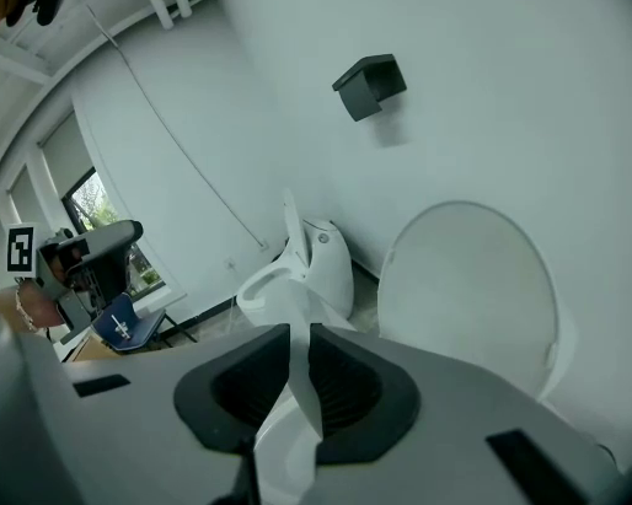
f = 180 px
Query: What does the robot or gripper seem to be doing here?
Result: Handling a white, curved object
Query: What's the length of the vector from the point at pixel 369,87 to the point at 213,322? Answer in a sentence.
Result: Going straight from the point at pixel 369,87 to the point at 213,322 covers 1.91 meters.
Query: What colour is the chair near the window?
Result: Blue
Query: Answer this for the image: the point at pixel 369,87 closer to the camera than the point at 175,237?
Result: yes
Query: Please report the distance between the lens and the point at 150,288. Answer in a sentence.
Result: Seen from the camera, the point at 150,288 lies at a depth of 1.57 meters.
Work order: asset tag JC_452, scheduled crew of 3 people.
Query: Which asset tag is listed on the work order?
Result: JC_452
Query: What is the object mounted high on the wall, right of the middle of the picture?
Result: It is a dark, boxy fixture that looks like a wall speaker.
Query: Now determine: the point at 310,197 or the point at 277,264, which is farther from the camera? Answer in a sentence.
Result: Seen from the camera, of the point at 310,197 and the point at 277,264 the further one is the point at 310,197.
